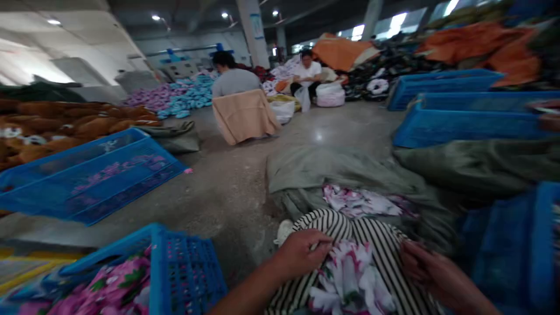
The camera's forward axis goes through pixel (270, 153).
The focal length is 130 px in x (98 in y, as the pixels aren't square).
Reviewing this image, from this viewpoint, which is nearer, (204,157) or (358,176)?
(358,176)

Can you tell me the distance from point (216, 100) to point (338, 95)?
1819 mm

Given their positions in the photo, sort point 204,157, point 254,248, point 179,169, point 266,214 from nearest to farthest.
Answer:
point 254,248 → point 266,214 → point 179,169 → point 204,157

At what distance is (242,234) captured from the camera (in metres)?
0.735

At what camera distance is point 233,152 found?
1.494 meters

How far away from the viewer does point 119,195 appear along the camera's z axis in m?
1.020

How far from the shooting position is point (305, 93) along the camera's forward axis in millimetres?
2031

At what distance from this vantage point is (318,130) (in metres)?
1.586

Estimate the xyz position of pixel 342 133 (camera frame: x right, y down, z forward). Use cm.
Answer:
(79.3, -29.5, 148.2)

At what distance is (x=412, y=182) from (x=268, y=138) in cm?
123.2

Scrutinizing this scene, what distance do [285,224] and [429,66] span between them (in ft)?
10.024

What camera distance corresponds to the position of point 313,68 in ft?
6.656

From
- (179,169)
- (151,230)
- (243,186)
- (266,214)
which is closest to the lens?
(151,230)

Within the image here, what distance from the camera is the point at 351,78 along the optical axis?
228.9cm

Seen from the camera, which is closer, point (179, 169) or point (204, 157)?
point (179, 169)

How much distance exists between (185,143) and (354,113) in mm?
2178

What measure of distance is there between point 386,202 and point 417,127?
84.6 cm

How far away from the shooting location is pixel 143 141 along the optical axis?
1.016 meters

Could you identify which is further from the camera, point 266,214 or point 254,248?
point 266,214

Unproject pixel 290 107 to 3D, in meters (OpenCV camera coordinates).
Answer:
(0.276, -0.847, 1.852)

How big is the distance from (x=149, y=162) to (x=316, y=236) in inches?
54.28

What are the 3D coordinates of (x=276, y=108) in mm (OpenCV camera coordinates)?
(80, -769, 1720)

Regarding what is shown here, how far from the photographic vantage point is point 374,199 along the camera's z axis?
2.067 feet
